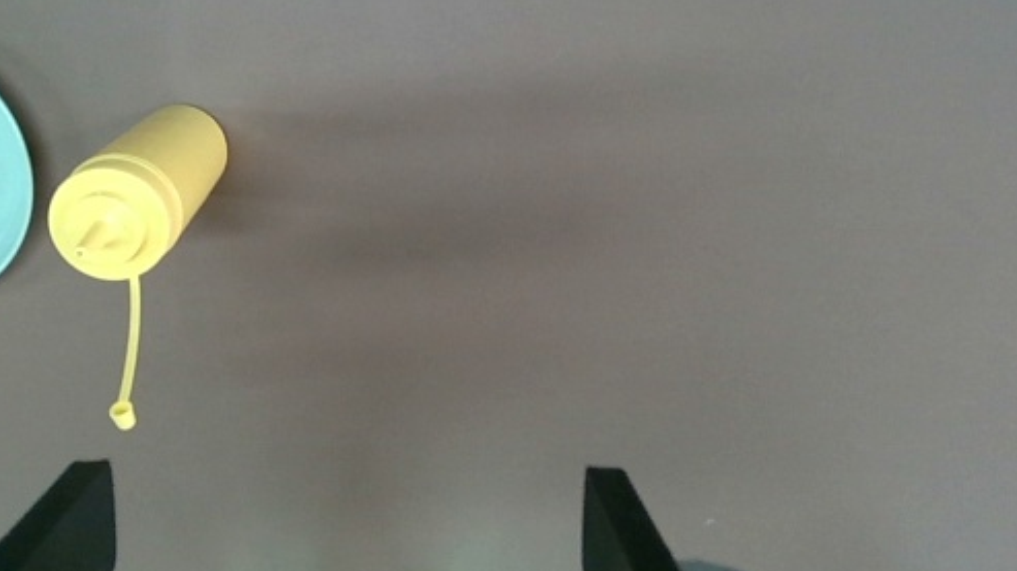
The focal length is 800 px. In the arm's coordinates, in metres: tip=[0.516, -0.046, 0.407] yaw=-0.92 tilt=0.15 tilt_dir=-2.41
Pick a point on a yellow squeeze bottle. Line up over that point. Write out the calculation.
Yellow squeeze bottle: pixel (122, 209)
Where the gripper would land: (380, 123)
Offset right in the image ≈ -0.127 m
Offset up in the image ≈ -0.011 m
Image right, in the arm's axes = (cos(yaw), sin(yaw)) = (cos(-0.92), sin(-0.92)) = (0.606, -0.796)
Image up, in the arm's axes = (-sin(yaw), cos(yaw)) = (0.796, 0.606)
Move = offset right · image right + offset up · image up = -0.127 · (0.606, -0.796) + (-0.011) · (0.796, 0.606) = (-0.086, 0.094) m
New position = tip + move = (0.516, -0.046) + (-0.086, 0.094) = (0.430, 0.048) m
Length of the move = √((-0.086)² + 0.094²) = 0.127 m
Already lined up (within 0.02 m)? 0.127 ≥ 0.02, so no
